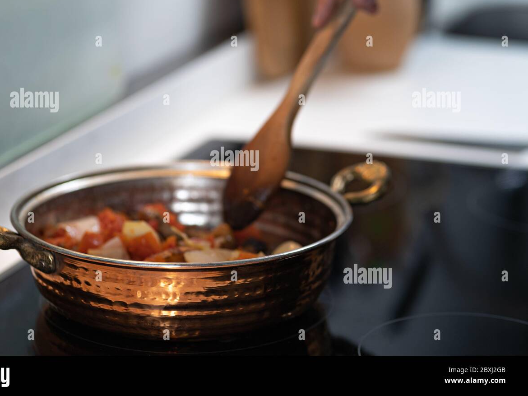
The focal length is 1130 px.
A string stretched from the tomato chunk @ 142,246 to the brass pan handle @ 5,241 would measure 93 mm.
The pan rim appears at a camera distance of 807 mm.
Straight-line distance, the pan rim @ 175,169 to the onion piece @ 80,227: 96 mm.
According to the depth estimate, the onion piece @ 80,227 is 742 mm from the camera.
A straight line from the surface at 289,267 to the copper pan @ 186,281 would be 64 mm long.
